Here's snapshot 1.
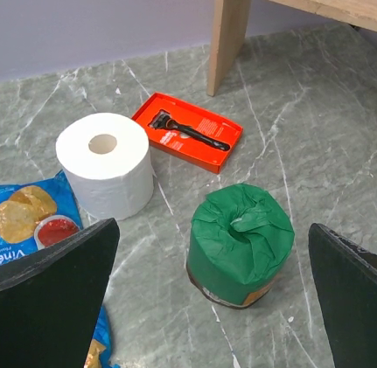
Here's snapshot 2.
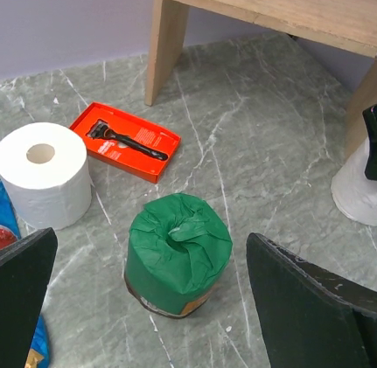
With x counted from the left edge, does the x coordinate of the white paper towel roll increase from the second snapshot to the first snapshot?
yes
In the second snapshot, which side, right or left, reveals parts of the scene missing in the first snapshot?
right
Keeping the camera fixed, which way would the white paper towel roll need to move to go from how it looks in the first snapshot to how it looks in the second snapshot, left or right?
left
